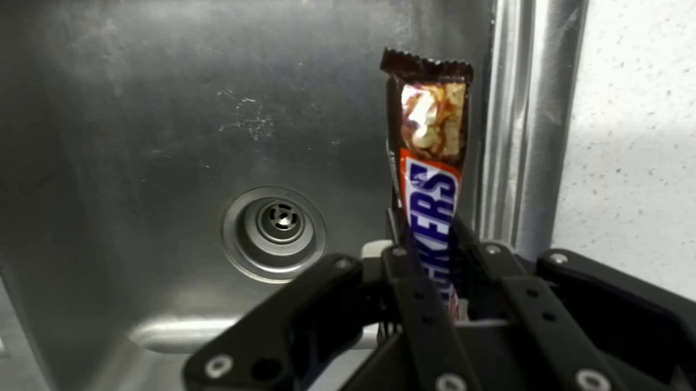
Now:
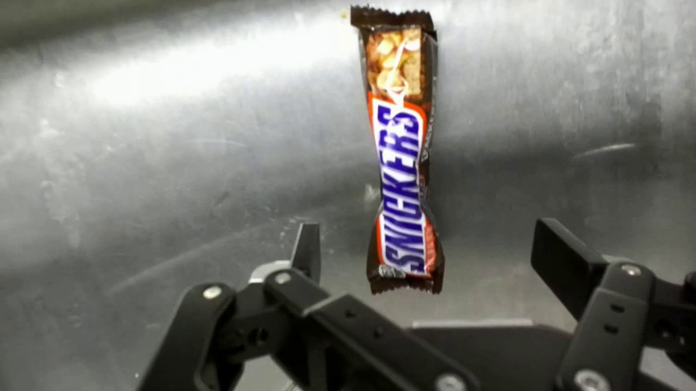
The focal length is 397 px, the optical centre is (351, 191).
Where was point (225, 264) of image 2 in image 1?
[203, 119]
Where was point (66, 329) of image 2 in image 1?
[104, 144]
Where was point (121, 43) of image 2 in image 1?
out of view
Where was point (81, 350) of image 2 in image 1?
[112, 159]
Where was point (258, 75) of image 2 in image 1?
[233, 15]
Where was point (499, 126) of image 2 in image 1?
[355, 64]
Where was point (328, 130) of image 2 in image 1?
[267, 52]
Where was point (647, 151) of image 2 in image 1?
hidden
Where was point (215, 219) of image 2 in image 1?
[200, 92]
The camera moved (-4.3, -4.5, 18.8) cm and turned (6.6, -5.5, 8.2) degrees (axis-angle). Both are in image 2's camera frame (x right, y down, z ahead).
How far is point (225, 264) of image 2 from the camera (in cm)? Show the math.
Same point in image 1: (203, 119)
Lens distortion: small
Corrected for the turn = (203, 119) rotated by (-6.6, 5.5, -8.2) degrees = (241, 185)
Parallax in y = 185 - 264 = -79 px
Pixels from centre = 185 - 191 = -6 px
Depth = (focal length * move down - pixels from centre * move ahead) / parallax = (397 * (-4.5) - (-6) * 18.8) / (-79) = (-1786.5 - (-112.8)) / (-79) = -1673.7 / (-79) = 21.2 cm
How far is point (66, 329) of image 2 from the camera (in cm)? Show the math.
Same point in image 1: (104, 144)
Lens distortion: small
Corrected for the turn = (104, 144) rotated by (-6.6, 5.5, -8.2) degrees = (154, 222)
Parallax in y = 222 - 329 = -107 px
Pixels from centre = 222 - 191 = 31 px
Depth = (focal length * move down - pixels from centre * move ahead) / parallax = (397 * (-4.5) - 31 * 18.8) / (-107) = (-1786.5 - 582.8) / (-107) = -2369.3 / (-107) = 22.1 cm
